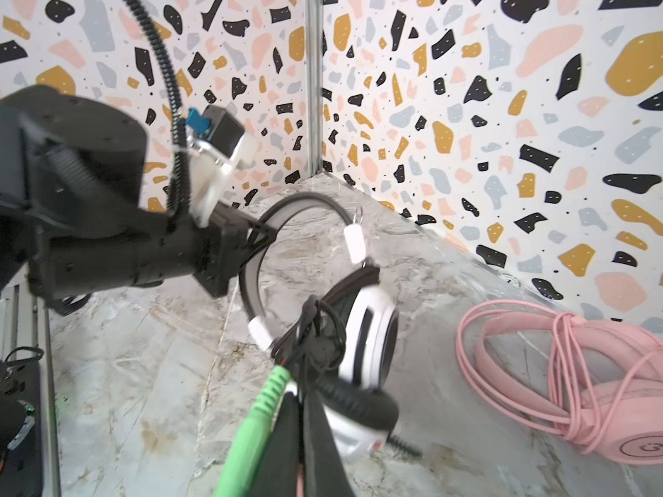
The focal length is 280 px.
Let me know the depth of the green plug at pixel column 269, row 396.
Maybe 0.081 meters.
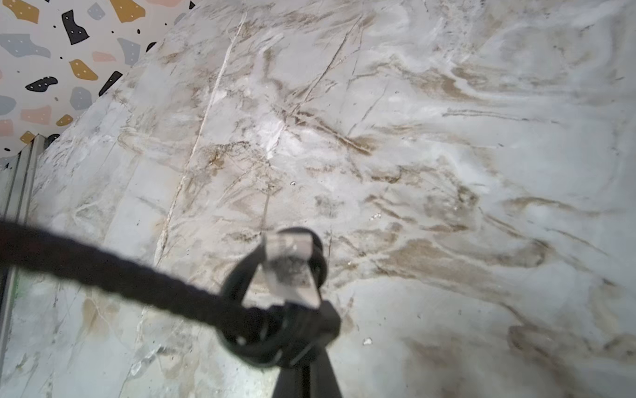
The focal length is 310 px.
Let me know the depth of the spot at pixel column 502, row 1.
Maybe 0.205 meters.
